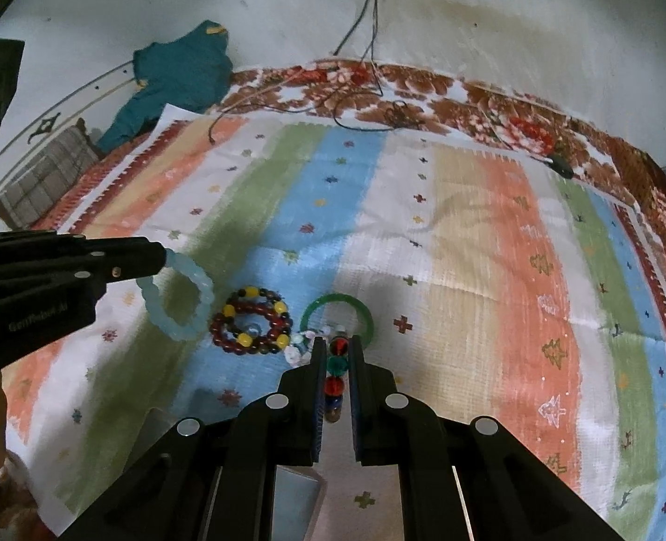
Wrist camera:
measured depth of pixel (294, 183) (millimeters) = 445
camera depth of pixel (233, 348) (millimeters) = 273
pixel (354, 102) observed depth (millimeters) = 660
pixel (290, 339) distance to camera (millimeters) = 276
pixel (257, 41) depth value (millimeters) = 750
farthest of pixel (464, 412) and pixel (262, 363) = pixel (262, 363)
